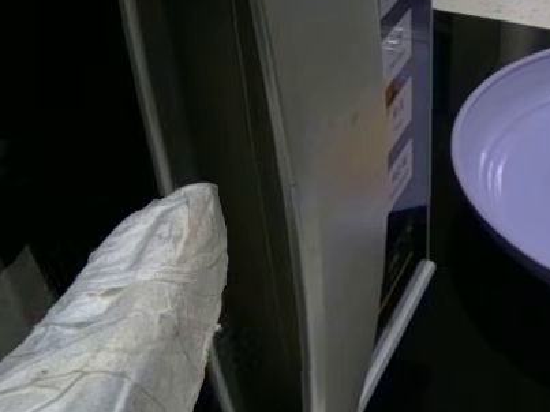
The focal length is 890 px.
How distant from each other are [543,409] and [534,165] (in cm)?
12.9

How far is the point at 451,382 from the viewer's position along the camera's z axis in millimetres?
302

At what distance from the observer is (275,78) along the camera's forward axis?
5.11 inches

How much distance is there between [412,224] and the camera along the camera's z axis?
283mm

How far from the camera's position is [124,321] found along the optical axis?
3.88 inches

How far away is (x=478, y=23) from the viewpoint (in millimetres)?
493

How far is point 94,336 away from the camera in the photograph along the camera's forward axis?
0.10 m

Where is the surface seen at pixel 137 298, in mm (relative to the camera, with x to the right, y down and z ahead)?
(-14, 10, 102)

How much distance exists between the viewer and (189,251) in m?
0.11

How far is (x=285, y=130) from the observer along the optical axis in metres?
0.14

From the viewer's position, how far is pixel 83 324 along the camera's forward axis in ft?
0.32

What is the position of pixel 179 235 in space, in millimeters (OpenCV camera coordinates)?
(-11, 4, 113)

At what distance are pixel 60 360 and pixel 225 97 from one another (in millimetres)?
54

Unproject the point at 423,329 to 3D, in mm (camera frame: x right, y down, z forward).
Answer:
(54, 45, 322)
